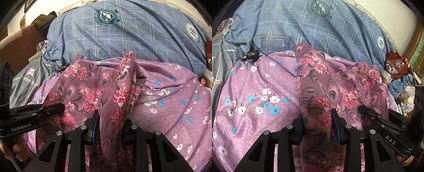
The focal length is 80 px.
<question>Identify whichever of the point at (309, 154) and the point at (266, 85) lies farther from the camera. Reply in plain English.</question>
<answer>In terms of distance to the camera, between the point at (309, 154) and the point at (266, 85) the larger belongs to the point at (266, 85).</answer>
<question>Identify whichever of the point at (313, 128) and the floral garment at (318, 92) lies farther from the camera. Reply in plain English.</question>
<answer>In terms of distance to the camera, between the point at (313, 128) and the floral garment at (318, 92) the larger belongs to the floral garment at (318, 92).</answer>
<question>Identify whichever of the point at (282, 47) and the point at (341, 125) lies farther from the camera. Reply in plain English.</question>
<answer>In terms of distance to the camera, between the point at (282, 47) and the point at (341, 125) the larger belongs to the point at (282, 47).</answer>
